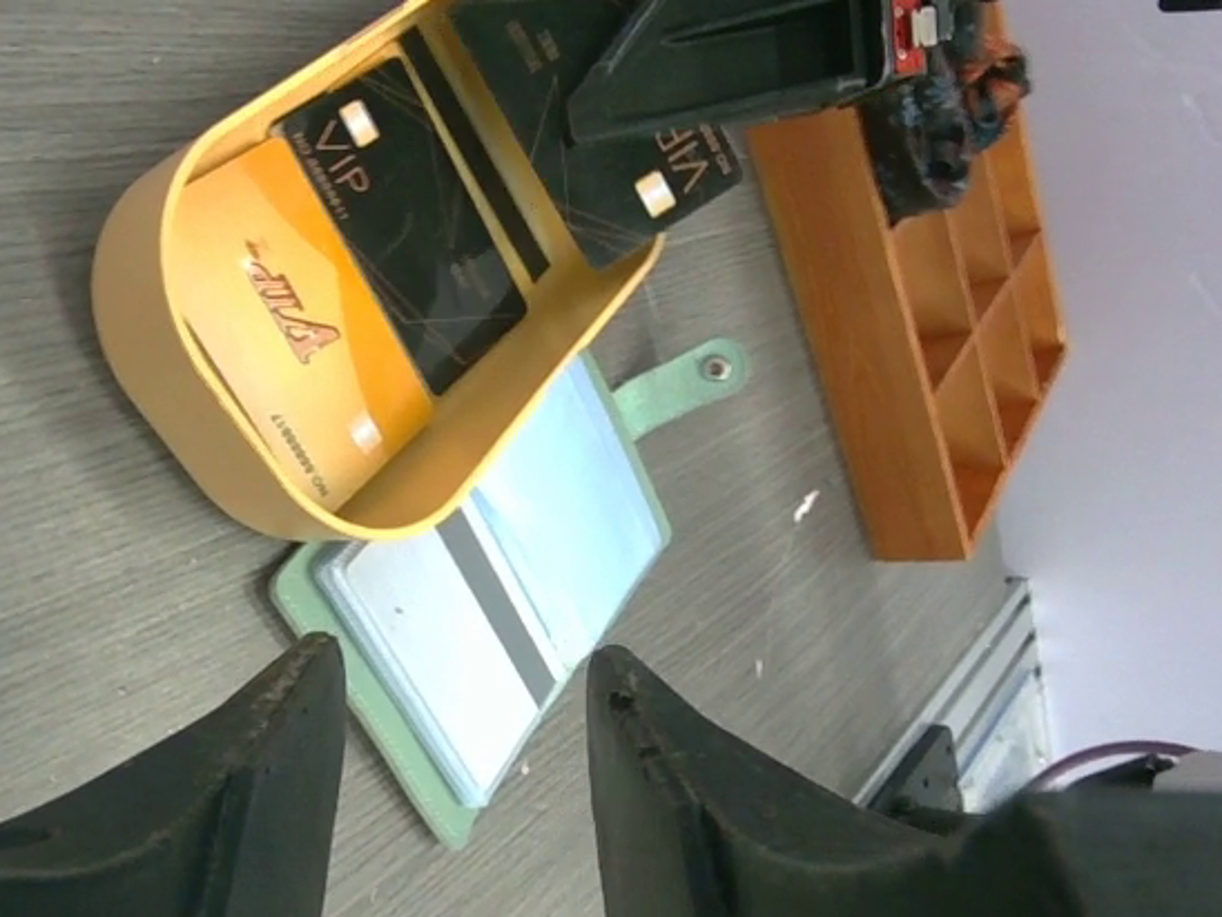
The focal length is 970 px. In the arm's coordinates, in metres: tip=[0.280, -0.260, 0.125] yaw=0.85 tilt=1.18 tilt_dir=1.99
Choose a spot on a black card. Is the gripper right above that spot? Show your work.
Black card: pixel (362, 134)
Going straight down, the gripper lands at: (132, 660)
Gap right in the image ≈ 0.049 m
Gap up in the image ≈ 0.143 m
Image right, in the arm's axes = (cos(yaw), sin(yaw)) = (cos(0.85), sin(0.85)) = (0.660, 0.751)
Image up, in the arm's axes = (-sin(yaw), cos(yaw)) = (-0.751, 0.660)
Move = gap right × image right + gap up × image up = 0.049 × (0.660, 0.751) + 0.143 × (-0.751, 0.660) = (-0.075, 0.131) m
Goal = tip + move = (0.280, -0.260) + (-0.075, 0.131) = (0.205, -0.129) m
Length of the move = √((-0.075)² + 0.131²) = 0.151 m
Lined up (within 0.02 m)? 0.151 ≥ 0.02, so no
